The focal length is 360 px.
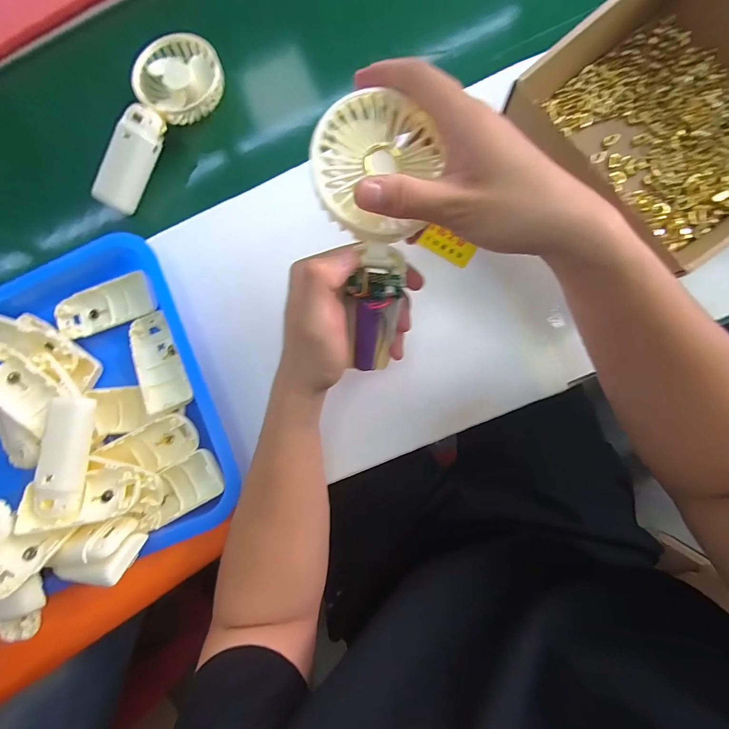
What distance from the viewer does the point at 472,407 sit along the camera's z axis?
35.7cm

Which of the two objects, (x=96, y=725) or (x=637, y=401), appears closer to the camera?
(x=637, y=401)

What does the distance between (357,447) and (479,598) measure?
0.529 feet

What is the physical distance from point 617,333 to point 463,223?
128 mm

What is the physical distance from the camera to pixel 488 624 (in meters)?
0.268

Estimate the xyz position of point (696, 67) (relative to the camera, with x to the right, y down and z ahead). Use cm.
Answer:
(30.2, -27.0, 32.6)

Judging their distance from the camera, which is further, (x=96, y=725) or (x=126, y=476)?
(x=96, y=725)

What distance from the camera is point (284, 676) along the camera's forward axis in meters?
0.283

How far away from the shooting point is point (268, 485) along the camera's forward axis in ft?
0.928

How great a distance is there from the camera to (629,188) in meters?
0.335

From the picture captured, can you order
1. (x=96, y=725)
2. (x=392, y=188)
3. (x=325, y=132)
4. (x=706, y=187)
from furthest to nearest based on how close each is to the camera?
(x=96, y=725) > (x=706, y=187) > (x=325, y=132) > (x=392, y=188)

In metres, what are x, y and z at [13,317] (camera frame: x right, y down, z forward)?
(-0.359, -0.048, 0.367)

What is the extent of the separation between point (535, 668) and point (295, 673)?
183mm

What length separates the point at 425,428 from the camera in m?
0.362

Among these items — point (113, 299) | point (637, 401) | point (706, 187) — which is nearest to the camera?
point (637, 401)

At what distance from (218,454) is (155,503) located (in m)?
0.069

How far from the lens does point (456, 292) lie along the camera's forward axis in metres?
0.356

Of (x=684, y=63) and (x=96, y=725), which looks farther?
(x=96, y=725)

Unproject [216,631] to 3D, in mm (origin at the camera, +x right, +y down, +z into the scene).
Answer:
(-127, 229, 308)

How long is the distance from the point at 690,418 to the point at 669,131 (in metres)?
0.271

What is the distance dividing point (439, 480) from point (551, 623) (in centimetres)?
24.6

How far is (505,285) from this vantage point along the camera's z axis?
34.3 cm

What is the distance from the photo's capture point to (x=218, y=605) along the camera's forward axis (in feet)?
1.037
